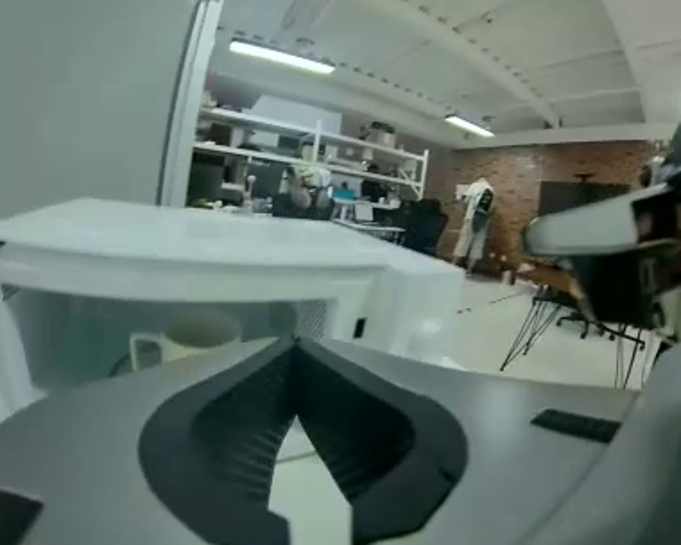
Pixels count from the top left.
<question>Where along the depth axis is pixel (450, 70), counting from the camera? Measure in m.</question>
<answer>about 2.75 m</answer>
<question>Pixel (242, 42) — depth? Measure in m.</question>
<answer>about 1.90 m</answer>
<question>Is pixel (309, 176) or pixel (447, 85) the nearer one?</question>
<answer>pixel (309, 176)</answer>
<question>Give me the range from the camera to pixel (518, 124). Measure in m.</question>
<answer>about 3.90 m</answer>
